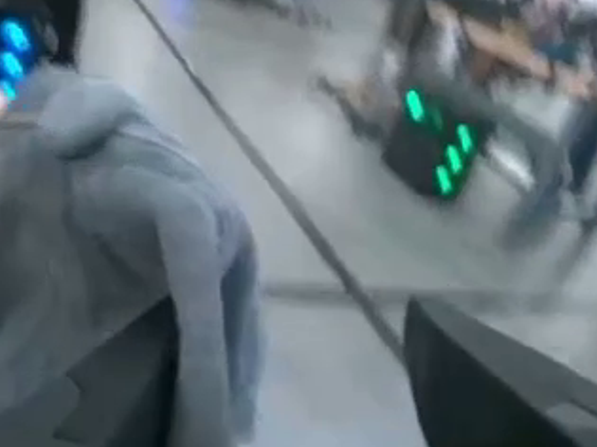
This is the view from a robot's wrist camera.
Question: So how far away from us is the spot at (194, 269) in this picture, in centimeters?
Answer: approx. 8.5 centimeters

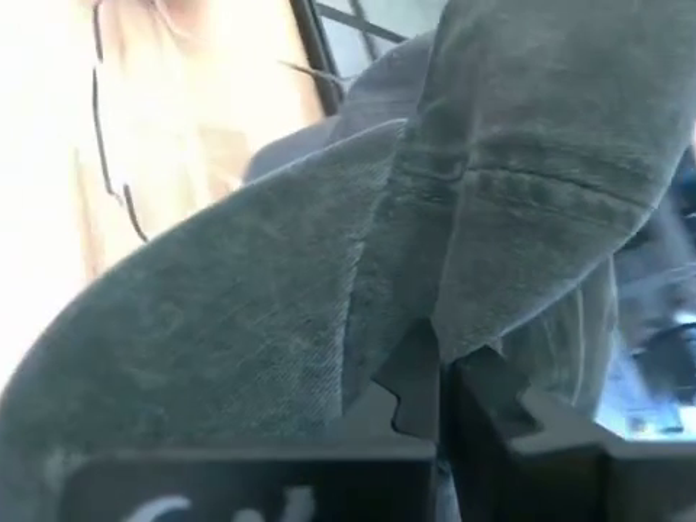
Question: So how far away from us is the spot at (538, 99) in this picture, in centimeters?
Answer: approx. 9.7 centimeters

